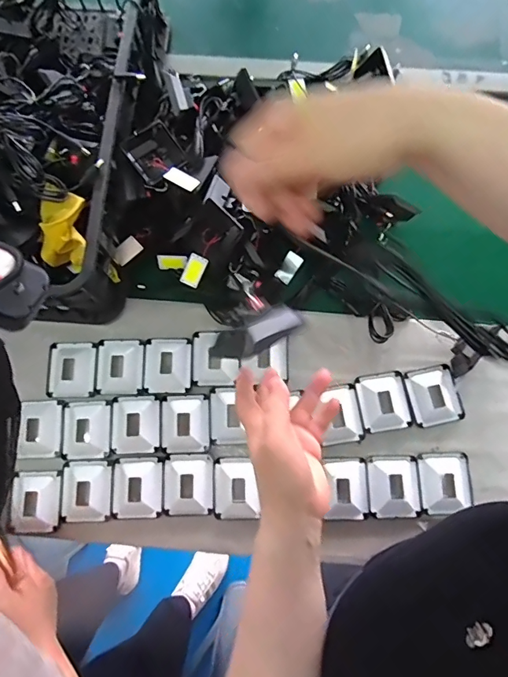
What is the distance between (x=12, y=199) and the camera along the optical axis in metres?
0.531

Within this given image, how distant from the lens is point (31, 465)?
58.8cm

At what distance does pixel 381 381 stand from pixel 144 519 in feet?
1.229

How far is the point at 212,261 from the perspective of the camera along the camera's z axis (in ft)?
2.069

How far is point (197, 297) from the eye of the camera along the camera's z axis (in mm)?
649

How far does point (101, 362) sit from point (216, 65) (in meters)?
0.551

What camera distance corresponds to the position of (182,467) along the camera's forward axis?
58.5cm

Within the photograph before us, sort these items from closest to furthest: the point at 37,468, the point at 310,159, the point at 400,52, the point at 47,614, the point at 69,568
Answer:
the point at 310,159, the point at 47,614, the point at 37,468, the point at 400,52, the point at 69,568

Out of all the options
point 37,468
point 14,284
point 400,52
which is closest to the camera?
point 14,284

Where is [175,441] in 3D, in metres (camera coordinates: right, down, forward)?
(-0.109, 0.142, 0.597)

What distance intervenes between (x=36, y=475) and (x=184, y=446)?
0.663ft

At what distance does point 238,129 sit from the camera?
27.3cm

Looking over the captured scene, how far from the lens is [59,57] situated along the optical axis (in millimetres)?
739

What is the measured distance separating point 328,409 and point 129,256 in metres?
0.394

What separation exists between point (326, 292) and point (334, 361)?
0.108 m

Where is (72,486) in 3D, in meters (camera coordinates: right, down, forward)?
(-0.244, 0.199, 0.584)

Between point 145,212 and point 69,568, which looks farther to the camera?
point 69,568

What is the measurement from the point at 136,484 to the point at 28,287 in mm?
354

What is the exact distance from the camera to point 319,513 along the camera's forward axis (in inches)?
13.19

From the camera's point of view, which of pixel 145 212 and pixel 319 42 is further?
pixel 319 42

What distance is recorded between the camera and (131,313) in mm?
648

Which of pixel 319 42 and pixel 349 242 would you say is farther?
pixel 319 42

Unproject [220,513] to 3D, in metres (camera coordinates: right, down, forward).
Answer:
(-0.045, 0.233, 0.579)
